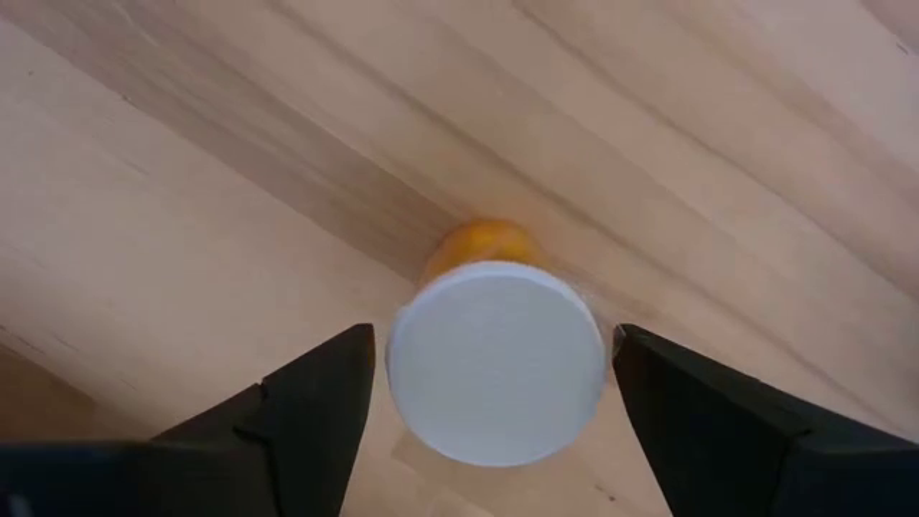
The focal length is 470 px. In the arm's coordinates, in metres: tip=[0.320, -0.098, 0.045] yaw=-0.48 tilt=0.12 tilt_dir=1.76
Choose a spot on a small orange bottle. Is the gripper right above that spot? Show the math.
Small orange bottle: pixel (491, 349)
Spot straight below the gripper: (502, 340)
Error right in the image ≈ -0.002 m
Error up in the image ≈ 0.004 m
Image right, in the arm's axes = (cos(yaw), sin(yaw)) = (cos(-0.48), sin(-0.48)) = (0.887, -0.462)
Image up, in the arm's axes = (-sin(yaw), cos(yaw)) = (0.462, 0.887)
Move = error right × image right + error up × image up = -0.002 × (0.887, -0.462) + 0.004 × (0.462, 0.887) = (0.000, 0.004) m
Goal = tip + move = (0.320, -0.098) + (0.000, 0.004) = (0.320, -0.094) m
Length of the move = √(0.000² + 0.004²) = 0.004 m
Lined up (within 0.02 m)? 0.004 < 0.02, so yes
